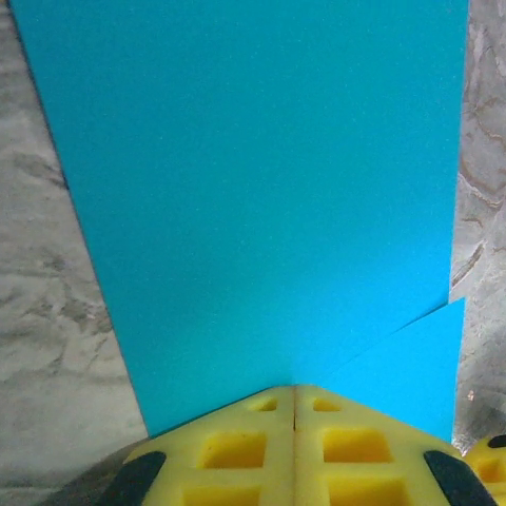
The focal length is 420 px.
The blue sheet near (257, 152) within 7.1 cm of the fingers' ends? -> Yes.
